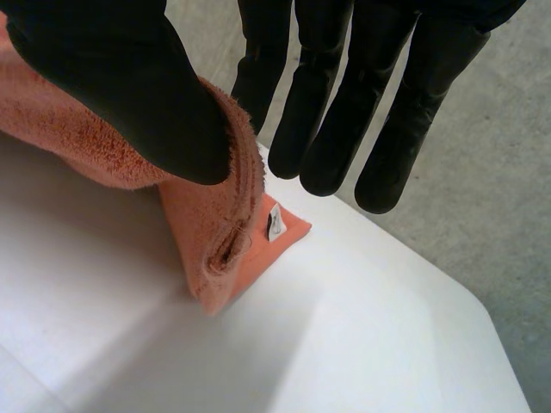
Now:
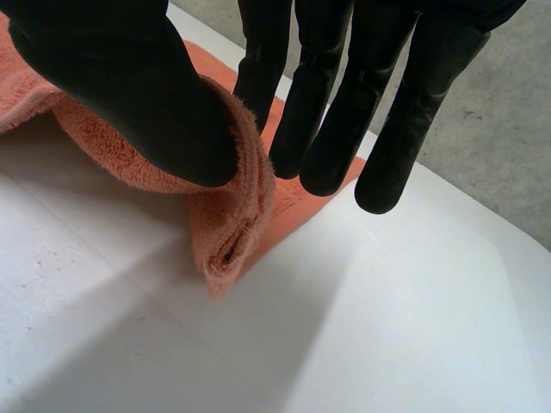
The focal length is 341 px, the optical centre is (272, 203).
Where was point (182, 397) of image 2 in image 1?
out of view
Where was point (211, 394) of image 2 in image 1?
out of view
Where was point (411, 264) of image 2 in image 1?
[338, 333]
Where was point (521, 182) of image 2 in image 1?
[454, 237]
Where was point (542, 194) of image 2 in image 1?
[473, 249]
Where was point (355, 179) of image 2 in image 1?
[295, 243]
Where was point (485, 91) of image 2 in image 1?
[420, 155]
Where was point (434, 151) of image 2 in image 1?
hidden
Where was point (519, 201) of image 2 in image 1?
[454, 255]
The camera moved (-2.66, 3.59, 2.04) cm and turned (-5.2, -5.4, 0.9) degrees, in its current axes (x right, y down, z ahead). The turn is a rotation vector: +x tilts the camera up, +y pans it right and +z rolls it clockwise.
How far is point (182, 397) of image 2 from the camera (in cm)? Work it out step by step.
In image 1: out of view, so can't triangulate
Estimated depth ≈ 12.3 cm
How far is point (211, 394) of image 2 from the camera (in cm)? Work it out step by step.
In image 1: out of view, so can't triangulate
Estimated depth ≈ 12.9 cm
